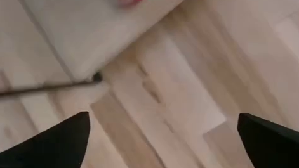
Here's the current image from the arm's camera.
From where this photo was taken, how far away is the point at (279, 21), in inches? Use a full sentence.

Relative to the camera, the point at (279, 21) sits at a depth of 7.8in.

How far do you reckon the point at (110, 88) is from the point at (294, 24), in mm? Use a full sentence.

The point at (110, 88) and the point at (294, 24) sit about 205mm from each other.

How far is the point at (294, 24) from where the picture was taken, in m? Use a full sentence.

Seen from the camera, the point at (294, 24) lies at a depth of 0.196m.

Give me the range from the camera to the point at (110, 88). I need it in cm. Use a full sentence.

In camera coordinates, the point at (110, 88) has a depth of 25.2cm.

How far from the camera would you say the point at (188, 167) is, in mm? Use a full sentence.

The camera sees the point at (188, 167) at a depth of 234mm.

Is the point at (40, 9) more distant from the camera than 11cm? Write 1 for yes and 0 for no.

1

